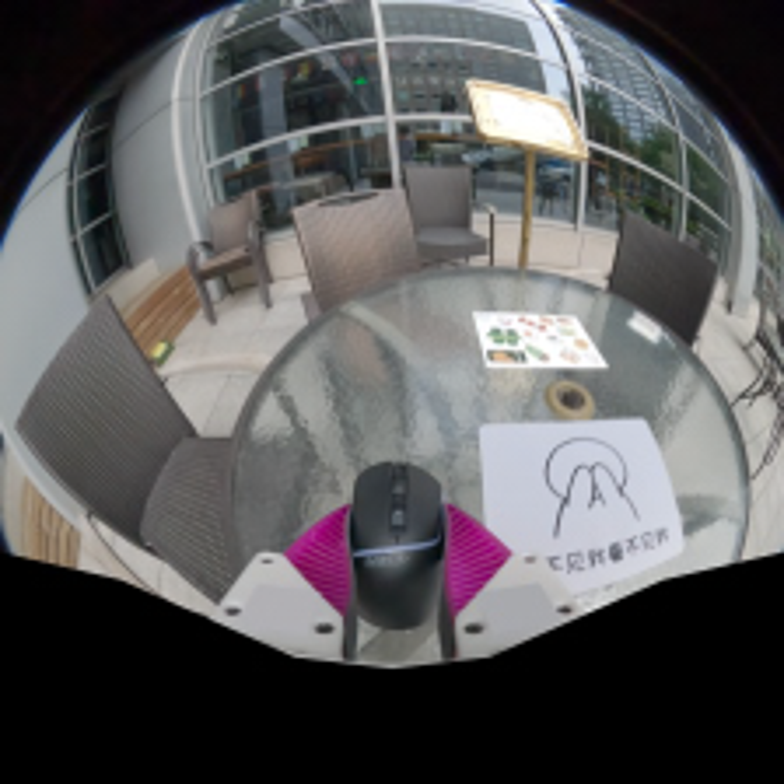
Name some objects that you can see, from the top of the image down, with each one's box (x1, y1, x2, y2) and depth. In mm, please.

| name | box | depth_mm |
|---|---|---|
| brown wicker chair | [294, 189, 420, 318] | 1154 |
| brown wicker chair | [186, 192, 273, 322] | 2222 |
| wooden bench | [122, 266, 200, 357] | 2152 |
| white sticker sheet | [472, 312, 609, 371] | 486 |
| white mouse pad | [480, 420, 682, 595] | 269 |

